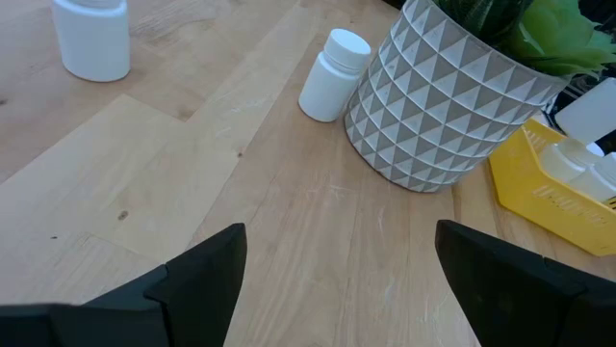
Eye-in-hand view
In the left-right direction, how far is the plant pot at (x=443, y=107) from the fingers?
About 8.1 centimeters to the right.

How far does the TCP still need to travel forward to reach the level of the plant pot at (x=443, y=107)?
12.1 centimeters in the pointing direction.

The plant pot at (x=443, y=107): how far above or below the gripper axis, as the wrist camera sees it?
Looks like 2.7 centimeters up.

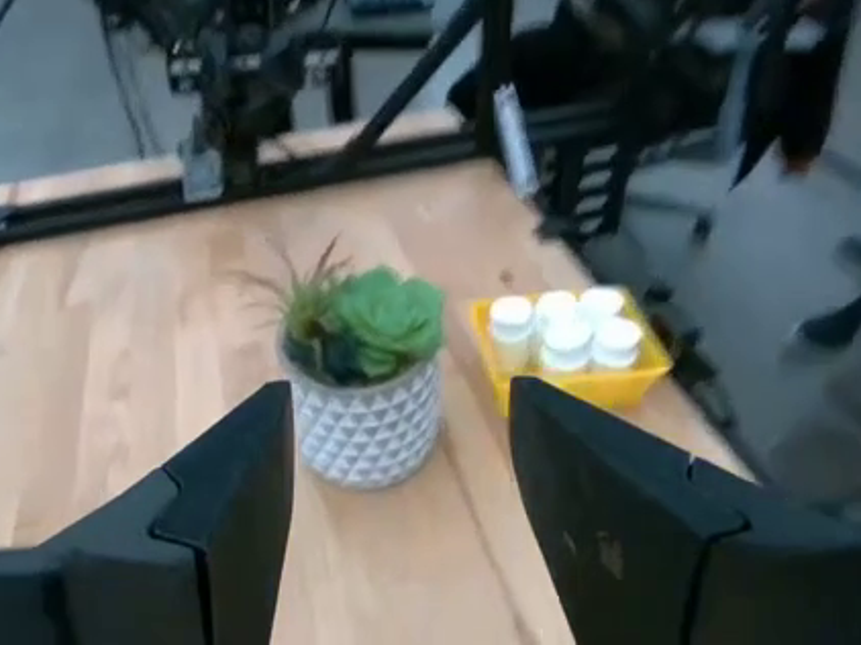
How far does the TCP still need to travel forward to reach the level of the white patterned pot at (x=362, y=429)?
34.0 centimeters in the pointing direction.

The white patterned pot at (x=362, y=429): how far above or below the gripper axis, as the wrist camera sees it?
Looks like 22.1 centimeters down.

